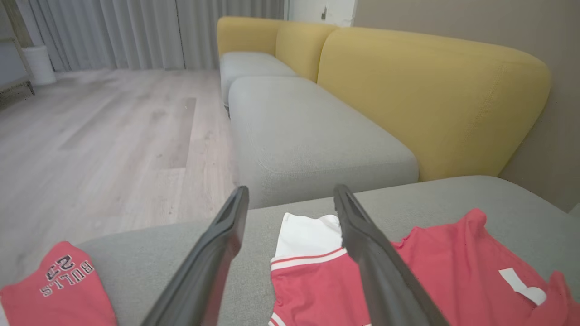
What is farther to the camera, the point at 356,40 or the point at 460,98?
the point at 356,40

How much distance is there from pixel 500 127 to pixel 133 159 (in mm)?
1584

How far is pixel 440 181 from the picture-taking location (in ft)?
1.917

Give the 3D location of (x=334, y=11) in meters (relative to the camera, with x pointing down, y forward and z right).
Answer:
(-1.373, 1.844, 0.379)

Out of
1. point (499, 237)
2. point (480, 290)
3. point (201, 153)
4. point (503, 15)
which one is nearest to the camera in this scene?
point (480, 290)

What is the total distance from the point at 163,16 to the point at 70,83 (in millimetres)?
1385

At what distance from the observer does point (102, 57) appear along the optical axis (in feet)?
9.369

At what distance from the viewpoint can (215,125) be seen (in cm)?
163.4

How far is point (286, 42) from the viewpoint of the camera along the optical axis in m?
2.109

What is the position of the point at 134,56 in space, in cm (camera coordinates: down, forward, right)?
(-159.2, 294.6, -212.9)

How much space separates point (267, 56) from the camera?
2287mm

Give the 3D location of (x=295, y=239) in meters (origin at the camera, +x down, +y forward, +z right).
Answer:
(0.110, 0.363, 0.010)

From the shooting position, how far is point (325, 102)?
1.059 meters

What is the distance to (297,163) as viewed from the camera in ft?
2.056

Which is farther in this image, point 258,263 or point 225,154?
point 225,154

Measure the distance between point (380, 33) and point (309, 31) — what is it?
739 millimetres

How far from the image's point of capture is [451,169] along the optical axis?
710 mm

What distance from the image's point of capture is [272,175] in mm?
609

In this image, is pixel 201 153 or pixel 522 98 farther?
pixel 201 153

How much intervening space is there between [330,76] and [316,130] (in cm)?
78.6

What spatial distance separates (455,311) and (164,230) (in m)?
0.447

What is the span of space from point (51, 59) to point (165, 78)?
5.213 ft

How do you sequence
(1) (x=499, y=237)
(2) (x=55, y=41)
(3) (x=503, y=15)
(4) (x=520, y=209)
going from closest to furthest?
(1) (x=499, y=237)
(4) (x=520, y=209)
(3) (x=503, y=15)
(2) (x=55, y=41)
